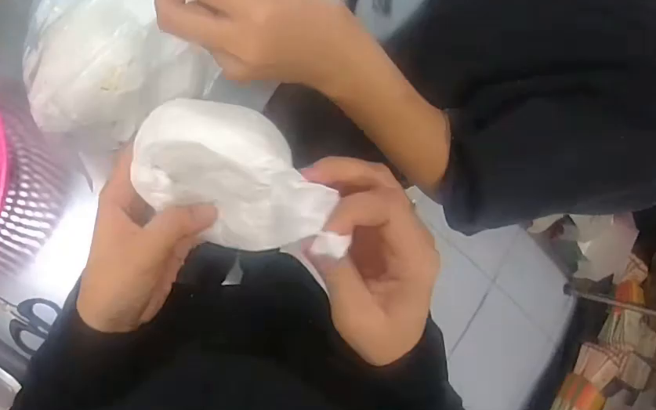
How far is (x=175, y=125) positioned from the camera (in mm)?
230

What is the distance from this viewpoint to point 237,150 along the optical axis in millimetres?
227

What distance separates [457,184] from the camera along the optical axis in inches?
14.41

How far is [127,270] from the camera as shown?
241 mm

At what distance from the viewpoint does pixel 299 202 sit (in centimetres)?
25.0

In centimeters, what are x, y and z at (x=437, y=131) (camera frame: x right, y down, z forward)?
(8.3, -5.4, 34.8)

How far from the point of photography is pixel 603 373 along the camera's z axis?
5.005 feet

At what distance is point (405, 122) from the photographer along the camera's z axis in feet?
1.069

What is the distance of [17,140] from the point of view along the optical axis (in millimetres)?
443

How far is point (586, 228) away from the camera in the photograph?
60.54 inches

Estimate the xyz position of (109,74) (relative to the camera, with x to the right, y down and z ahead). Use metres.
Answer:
(-0.169, -0.111, 0.353)

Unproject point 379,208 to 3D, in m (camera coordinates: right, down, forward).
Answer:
(0.025, 0.001, 0.229)
